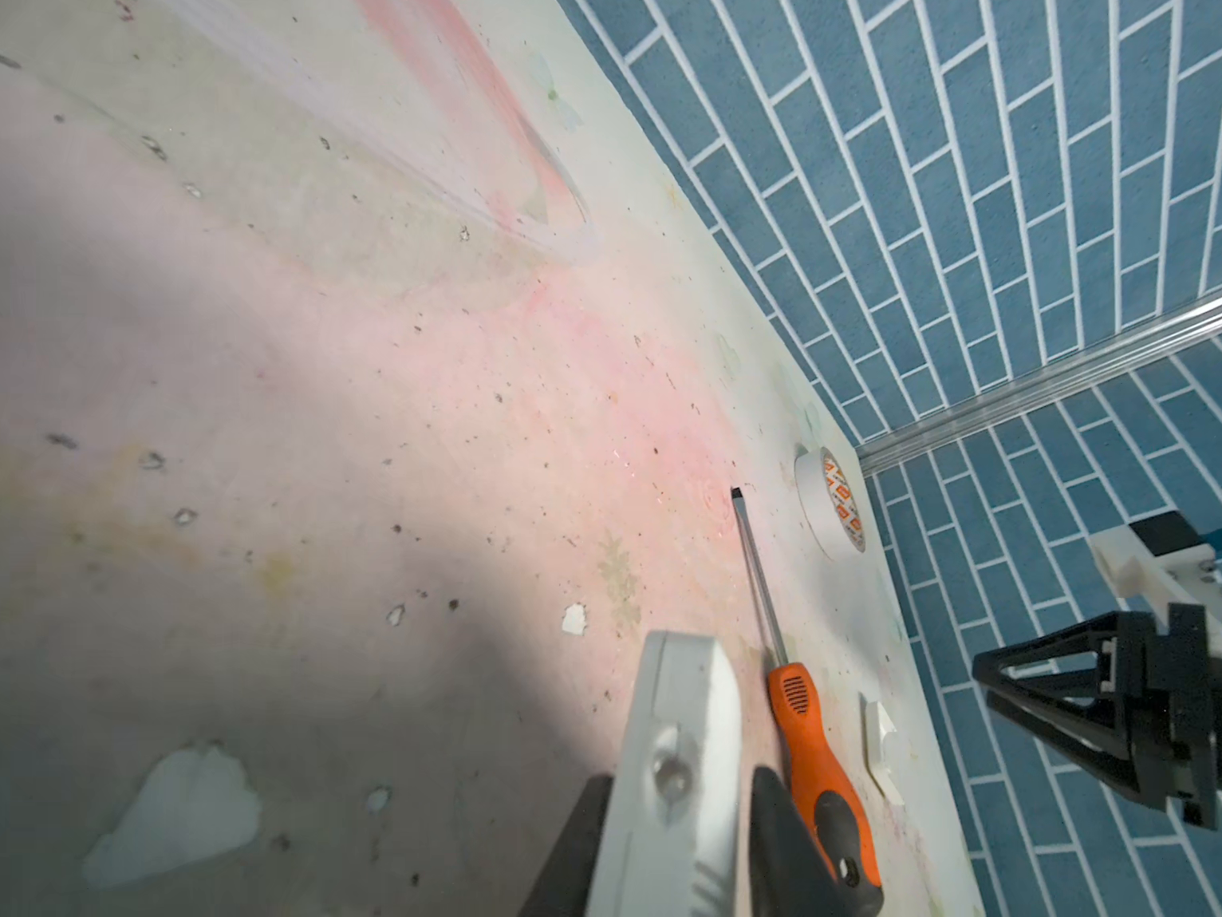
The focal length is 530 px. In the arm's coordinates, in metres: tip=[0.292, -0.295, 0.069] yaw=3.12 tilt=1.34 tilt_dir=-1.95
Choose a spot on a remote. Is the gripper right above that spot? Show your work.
Remote: pixel (680, 706)
Spot straight below the gripper: (445, 832)
Gap right in the image: about -0.016 m (measured in the arm's xy plane; from this camera angle, the point appears right of the landing spot)
Gap up in the image: about 0.008 m
Image right, in the arm's axes = (cos(yaw), sin(yaw)) = (cos(3.12), sin(3.12)) = (-1.000, 0.022)
Image up, in the arm's axes = (-sin(yaw), cos(yaw)) = (-0.022, -1.000)
Move = gap right * image right + gap up * image up = -0.016 * (-1.000, 0.022) + 0.008 * (-0.022, -1.000) = (0.016, -0.008) m
New position = tip + move = (0.292, -0.295) + (0.016, -0.008) = (0.308, -0.303) m
Length of the move = sqrt(0.016^2 + (-0.008)^2) = 0.018 m
Lined up (within 0.02 m)? 0.018 < 0.02, so yes
